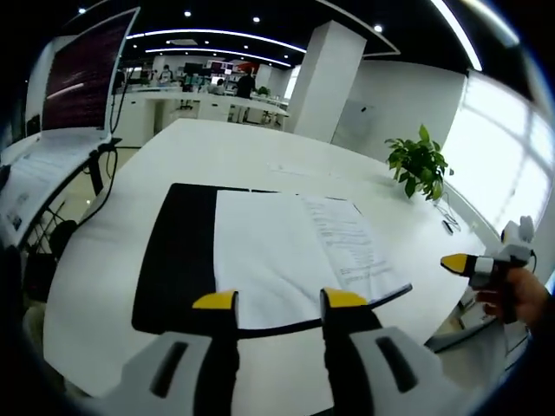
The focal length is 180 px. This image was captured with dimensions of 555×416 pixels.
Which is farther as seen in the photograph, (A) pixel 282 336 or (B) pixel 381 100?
(B) pixel 381 100

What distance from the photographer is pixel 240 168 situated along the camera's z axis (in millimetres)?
506

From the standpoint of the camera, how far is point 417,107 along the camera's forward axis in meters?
1.837

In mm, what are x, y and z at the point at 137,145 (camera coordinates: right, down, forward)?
(-1938, -860, 1827)

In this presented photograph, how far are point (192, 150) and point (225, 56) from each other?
6.885 m

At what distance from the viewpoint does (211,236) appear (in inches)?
11.16

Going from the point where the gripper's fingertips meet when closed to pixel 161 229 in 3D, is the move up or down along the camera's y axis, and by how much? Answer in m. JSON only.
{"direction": "up", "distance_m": 0.023}

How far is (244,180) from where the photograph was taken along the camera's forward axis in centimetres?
45.5

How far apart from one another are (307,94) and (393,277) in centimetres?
277.1

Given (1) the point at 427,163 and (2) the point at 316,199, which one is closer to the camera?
(2) the point at 316,199

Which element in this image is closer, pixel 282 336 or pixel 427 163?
pixel 282 336

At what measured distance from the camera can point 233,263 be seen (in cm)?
25.3

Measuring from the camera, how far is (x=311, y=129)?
9.013 ft

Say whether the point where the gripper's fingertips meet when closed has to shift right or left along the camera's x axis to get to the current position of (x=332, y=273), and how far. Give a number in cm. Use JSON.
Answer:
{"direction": "right", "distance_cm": 8.3}

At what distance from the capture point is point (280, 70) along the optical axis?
5334mm

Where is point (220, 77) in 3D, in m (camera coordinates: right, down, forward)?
(-1.458, -3.242, 3.518)

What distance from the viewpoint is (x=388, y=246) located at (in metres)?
0.394

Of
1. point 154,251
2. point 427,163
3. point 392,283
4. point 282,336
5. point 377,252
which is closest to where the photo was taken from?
point 282,336

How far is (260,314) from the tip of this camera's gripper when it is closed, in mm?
115

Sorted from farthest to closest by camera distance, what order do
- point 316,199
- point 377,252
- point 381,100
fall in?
point 381,100 > point 316,199 > point 377,252

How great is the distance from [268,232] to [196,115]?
4.614 meters

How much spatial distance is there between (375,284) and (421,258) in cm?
25.8

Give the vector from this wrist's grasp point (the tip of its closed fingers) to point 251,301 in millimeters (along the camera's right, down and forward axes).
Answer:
(-40, 61, 96)

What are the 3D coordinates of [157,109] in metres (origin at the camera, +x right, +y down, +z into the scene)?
(-2.032, -1.640, 2.210)

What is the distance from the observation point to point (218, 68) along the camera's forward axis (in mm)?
3483

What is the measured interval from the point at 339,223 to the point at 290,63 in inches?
276.13

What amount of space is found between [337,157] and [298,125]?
6.501 feet
